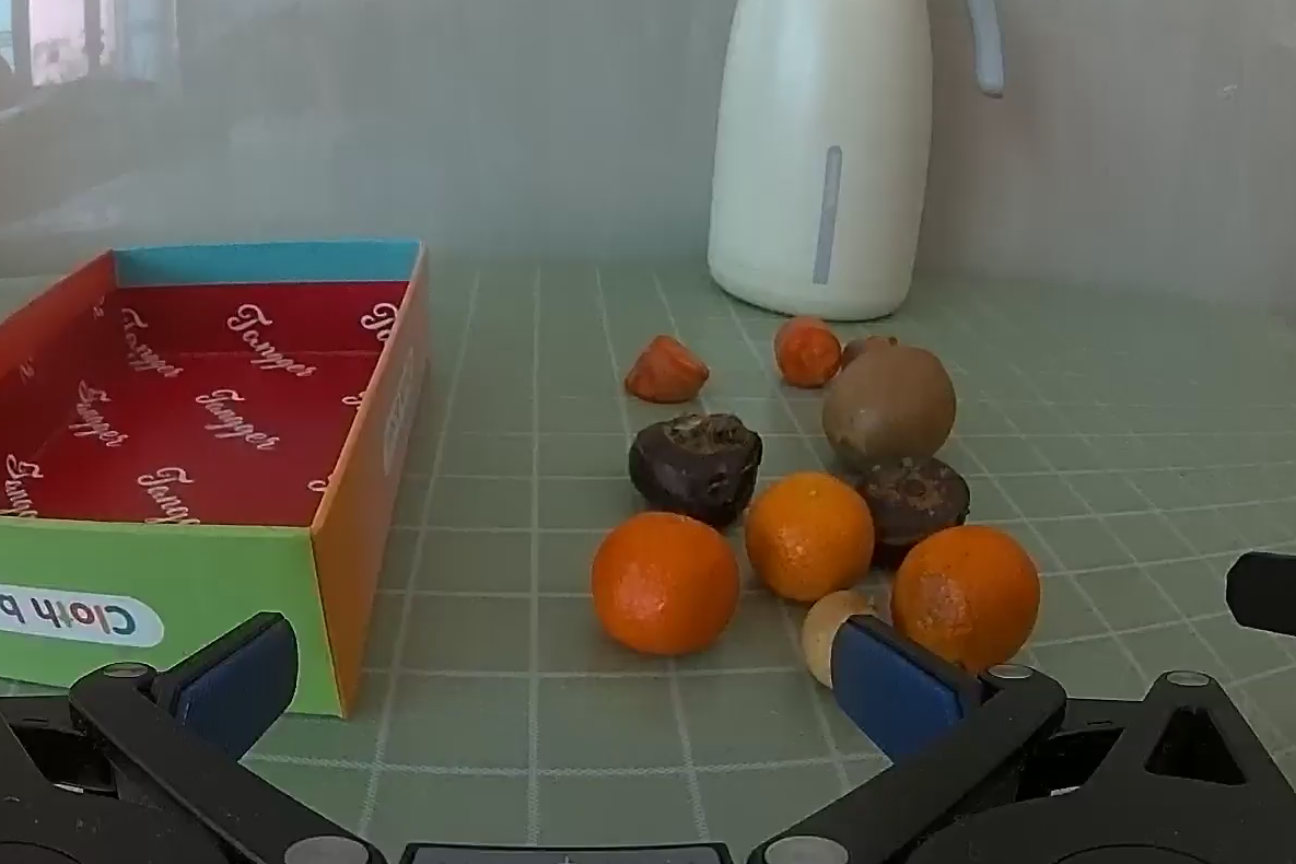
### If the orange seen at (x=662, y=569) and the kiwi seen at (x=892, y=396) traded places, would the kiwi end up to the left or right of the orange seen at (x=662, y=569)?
Left

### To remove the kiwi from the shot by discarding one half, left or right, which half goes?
Right

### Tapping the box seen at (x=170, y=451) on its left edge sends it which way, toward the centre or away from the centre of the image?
Toward the centre

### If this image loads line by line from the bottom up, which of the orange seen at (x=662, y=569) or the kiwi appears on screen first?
The orange

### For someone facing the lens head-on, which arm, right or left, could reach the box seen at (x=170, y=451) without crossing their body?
Right

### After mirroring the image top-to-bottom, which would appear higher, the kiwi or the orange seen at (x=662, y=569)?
The orange

